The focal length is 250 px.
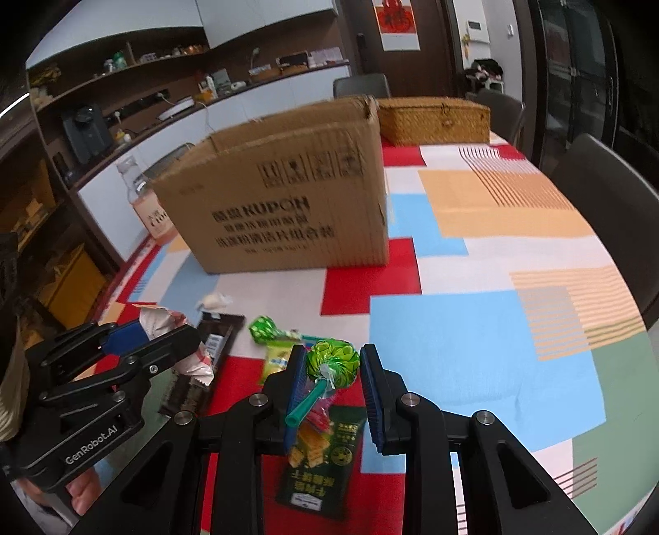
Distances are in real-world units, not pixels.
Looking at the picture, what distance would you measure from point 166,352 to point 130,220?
1.144 metres

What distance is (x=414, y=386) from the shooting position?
7.04 inches

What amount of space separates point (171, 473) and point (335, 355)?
0.081m

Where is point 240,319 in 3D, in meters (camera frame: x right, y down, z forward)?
(-0.094, 0.036, 0.243)

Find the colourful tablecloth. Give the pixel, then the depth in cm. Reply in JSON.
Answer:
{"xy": [474, 338], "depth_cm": 19.2}

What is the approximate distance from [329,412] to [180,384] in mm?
147

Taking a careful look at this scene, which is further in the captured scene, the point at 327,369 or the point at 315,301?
the point at 315,301

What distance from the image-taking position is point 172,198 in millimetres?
218

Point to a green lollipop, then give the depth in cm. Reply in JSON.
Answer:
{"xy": [333, 362], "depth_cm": 10.5}

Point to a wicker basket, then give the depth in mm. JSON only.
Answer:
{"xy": [433, 119], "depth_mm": 438}

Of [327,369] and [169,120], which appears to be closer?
[327,369]

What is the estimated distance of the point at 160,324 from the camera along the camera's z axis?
120 mm

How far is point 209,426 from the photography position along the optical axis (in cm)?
6.5

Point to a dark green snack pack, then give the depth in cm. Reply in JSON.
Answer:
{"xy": [325, 457], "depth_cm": 14.6}

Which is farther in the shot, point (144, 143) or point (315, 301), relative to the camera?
point (144, 143)

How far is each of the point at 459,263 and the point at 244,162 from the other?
232 mm

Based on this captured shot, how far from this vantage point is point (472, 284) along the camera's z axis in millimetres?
228

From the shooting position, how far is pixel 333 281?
26.8cm

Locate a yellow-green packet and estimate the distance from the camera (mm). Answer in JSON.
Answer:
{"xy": [277, 359], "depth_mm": 205}

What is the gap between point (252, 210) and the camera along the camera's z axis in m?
0.225

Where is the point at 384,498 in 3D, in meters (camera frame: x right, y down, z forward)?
(0.035, 0.148, 0.125)

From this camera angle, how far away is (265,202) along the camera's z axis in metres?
0.216
